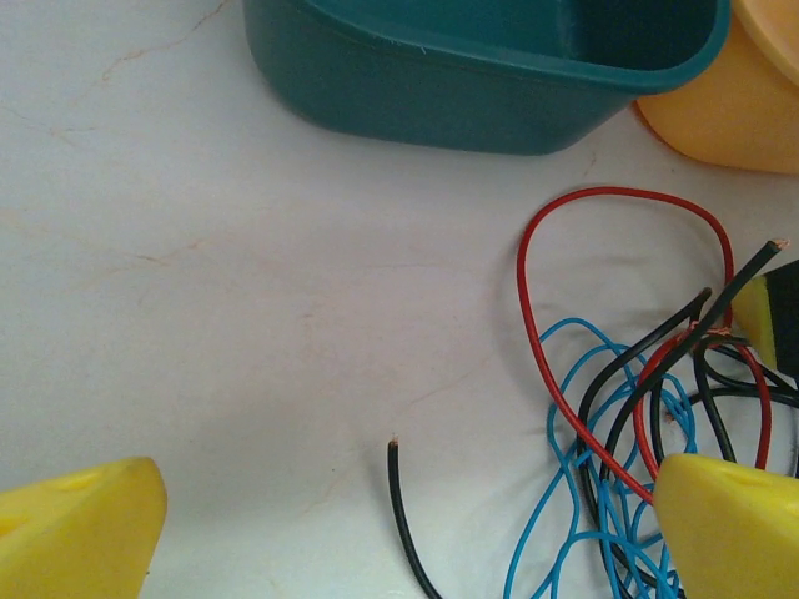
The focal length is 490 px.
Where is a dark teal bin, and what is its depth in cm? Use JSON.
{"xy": [487, 75], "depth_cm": 13.3}
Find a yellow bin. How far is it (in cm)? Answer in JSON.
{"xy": [733, 117], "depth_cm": 19.3}
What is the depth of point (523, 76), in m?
0.132
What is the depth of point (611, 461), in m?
0.165
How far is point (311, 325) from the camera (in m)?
0.160
